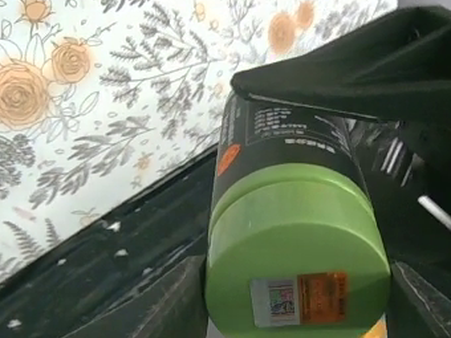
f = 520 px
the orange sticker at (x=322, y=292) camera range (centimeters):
13.5
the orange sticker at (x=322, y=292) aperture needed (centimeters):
1.2
